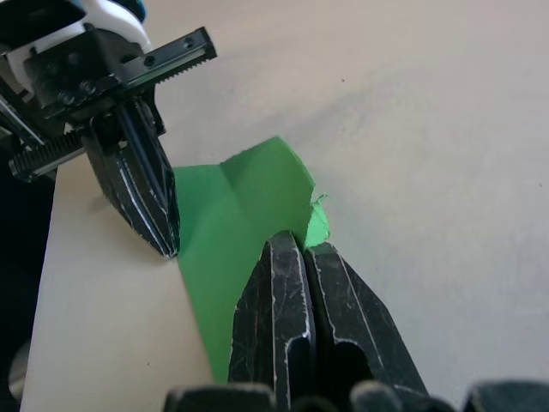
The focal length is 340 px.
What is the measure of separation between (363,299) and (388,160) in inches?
3.63

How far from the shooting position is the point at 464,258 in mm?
110

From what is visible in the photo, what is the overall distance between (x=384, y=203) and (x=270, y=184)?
50 mm

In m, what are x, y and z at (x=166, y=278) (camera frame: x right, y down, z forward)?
(-0.048, 0.033, 0.149)

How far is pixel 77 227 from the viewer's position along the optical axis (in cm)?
19.4

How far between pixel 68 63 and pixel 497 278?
177mm

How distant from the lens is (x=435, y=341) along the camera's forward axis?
0.098 m

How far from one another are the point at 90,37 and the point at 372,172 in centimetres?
13.2

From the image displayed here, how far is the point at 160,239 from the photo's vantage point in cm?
14.7

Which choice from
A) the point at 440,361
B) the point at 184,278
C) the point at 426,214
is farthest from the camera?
the point at 184,278

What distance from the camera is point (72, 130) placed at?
172 millimetres

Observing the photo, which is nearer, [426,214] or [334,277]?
[334,277]

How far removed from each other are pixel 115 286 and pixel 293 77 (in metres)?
0.157

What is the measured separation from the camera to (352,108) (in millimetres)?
175

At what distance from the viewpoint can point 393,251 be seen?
0.119 metres

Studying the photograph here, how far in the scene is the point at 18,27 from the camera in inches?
5.25

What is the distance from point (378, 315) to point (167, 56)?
5.32 inches

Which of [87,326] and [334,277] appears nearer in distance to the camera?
[334,277]

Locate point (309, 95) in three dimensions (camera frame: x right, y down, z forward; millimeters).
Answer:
(20, -63, 195)

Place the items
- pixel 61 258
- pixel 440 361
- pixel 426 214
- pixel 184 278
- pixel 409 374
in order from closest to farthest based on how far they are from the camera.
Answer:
pixel 409 374 < pixel 440 361 < pixel 426 214 < pixel 184 278 < pixel 61 258

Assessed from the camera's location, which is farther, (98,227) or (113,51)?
(98,227)

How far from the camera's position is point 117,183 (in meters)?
0.147

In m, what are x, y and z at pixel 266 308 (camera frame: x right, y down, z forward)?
(-0.002, 0.020, 0.064)
